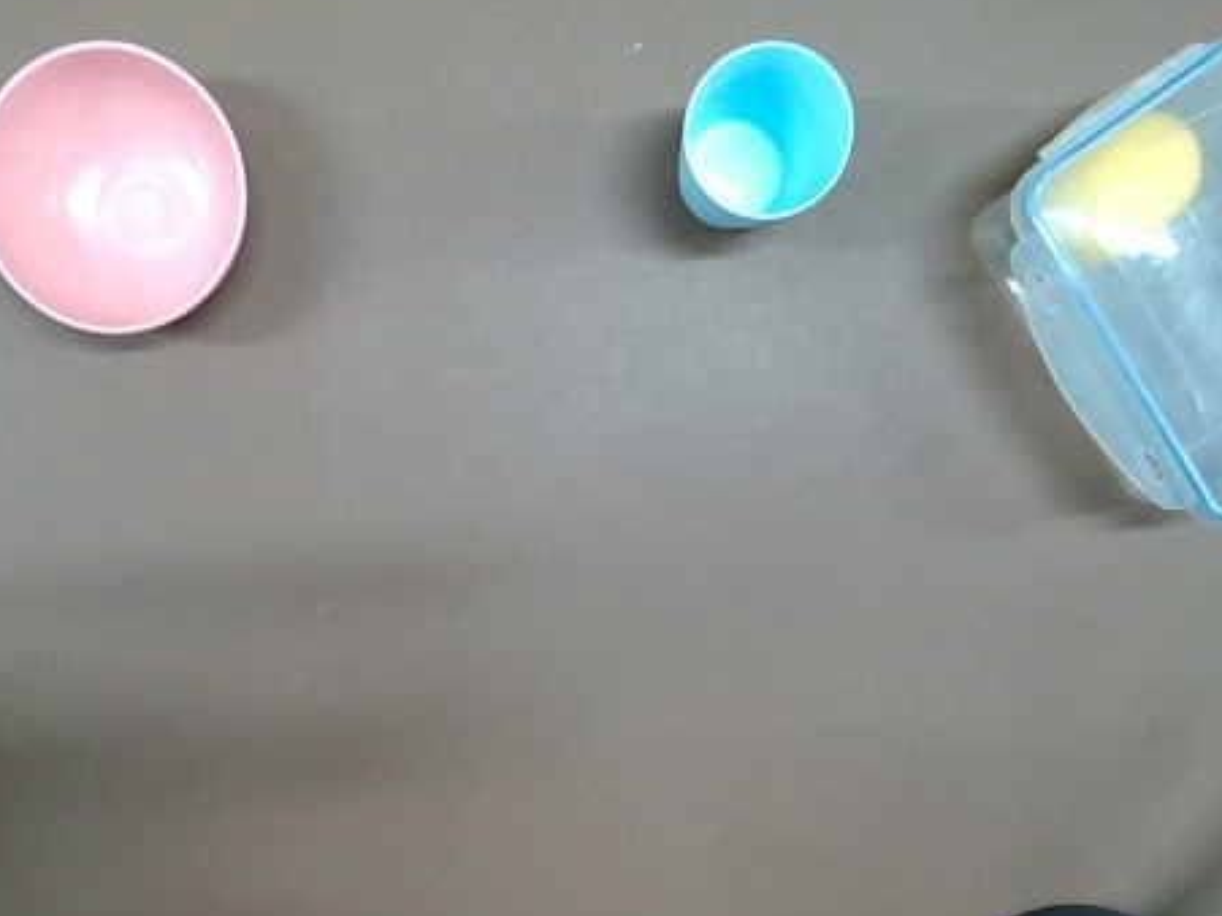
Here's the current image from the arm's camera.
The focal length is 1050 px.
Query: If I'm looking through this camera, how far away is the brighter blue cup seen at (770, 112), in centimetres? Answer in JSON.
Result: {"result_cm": 51.9}
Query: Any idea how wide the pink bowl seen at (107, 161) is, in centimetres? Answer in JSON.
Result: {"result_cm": 13.5}
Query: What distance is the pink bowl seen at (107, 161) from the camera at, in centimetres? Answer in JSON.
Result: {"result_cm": 53.6}
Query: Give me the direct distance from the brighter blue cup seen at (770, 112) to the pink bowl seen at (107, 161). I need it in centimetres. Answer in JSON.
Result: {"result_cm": 33.8}
